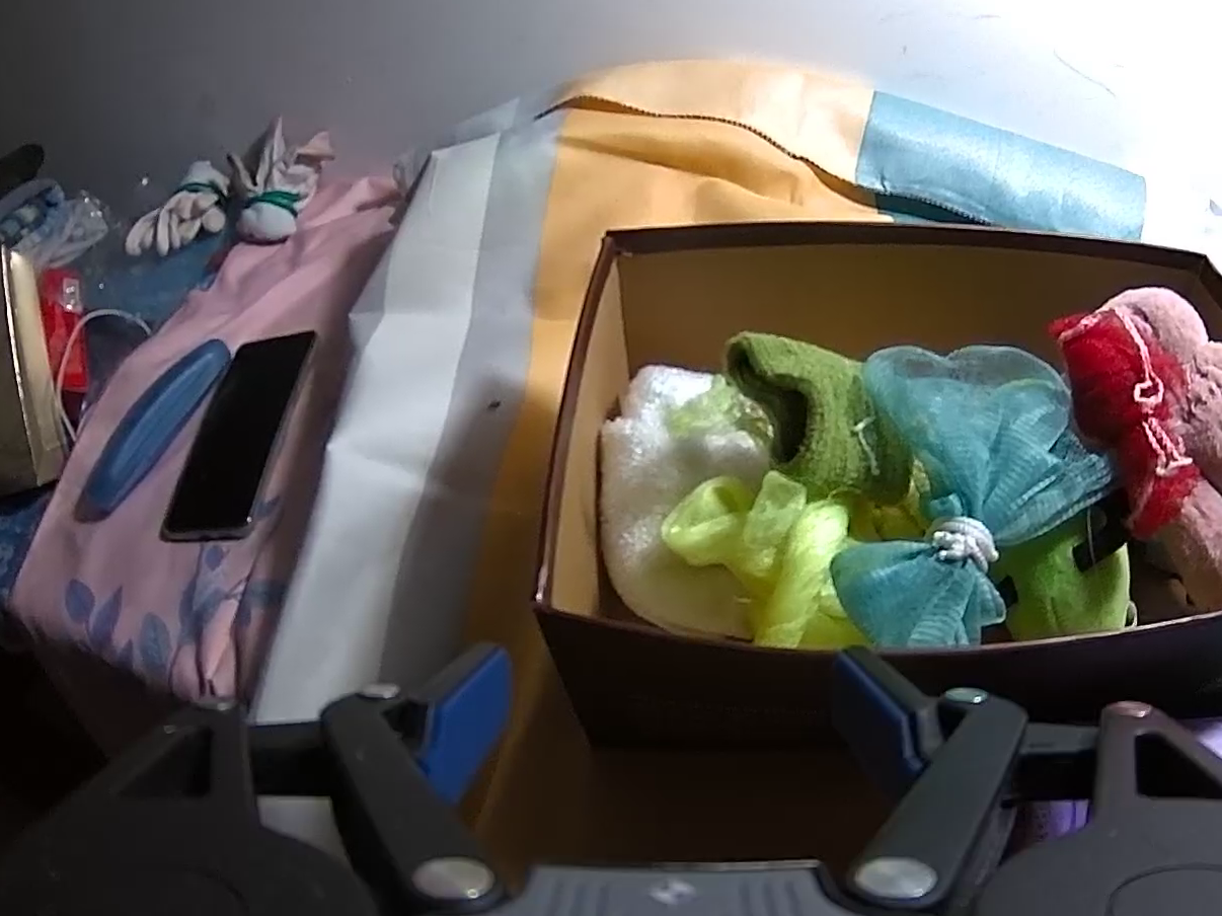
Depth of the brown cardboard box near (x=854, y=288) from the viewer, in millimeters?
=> The brown cardboard box near (x=854, y=288) sits about 357mm away.
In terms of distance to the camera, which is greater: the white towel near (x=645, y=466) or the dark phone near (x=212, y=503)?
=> The dark phone is more distant.
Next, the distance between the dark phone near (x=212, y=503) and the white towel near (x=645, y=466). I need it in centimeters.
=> Somewhere around 29.6cm.
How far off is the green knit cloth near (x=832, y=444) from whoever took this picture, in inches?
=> It's about 10.5in away.
